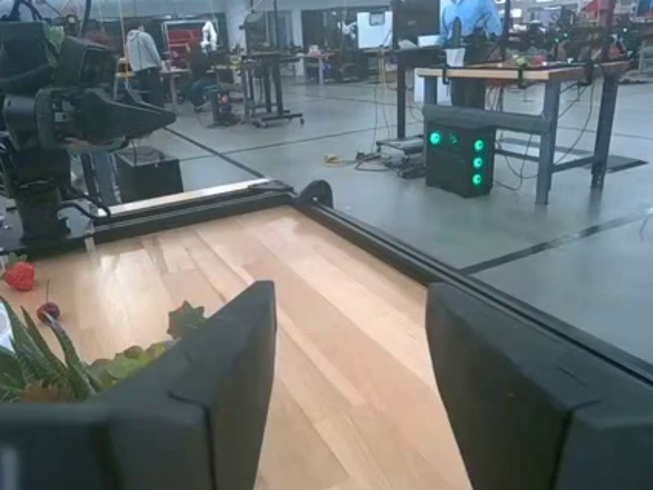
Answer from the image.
Query: Would the gripper still be short of the plant @ (39,376) after advancing 160 millimetres in the direction it points?
Result: no
Query: Looking through the gripper camera, what's the vertical distance between the gripper's aim line and the plant @ (39,376)?
Result: I'd say 93 millimetres down.
Query: Would you say the plant @ (39,376) is left or right of the gripper?
Result: Hmm, left.
